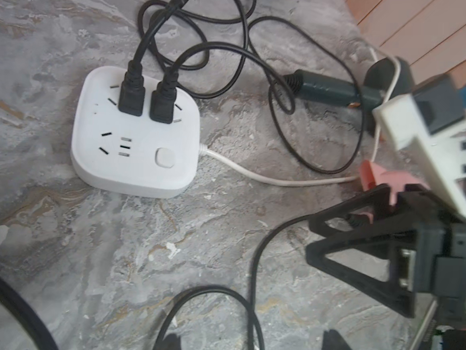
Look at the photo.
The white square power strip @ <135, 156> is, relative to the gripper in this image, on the left.
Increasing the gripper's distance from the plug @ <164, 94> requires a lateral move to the right.
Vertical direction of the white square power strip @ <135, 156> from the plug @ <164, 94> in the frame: down
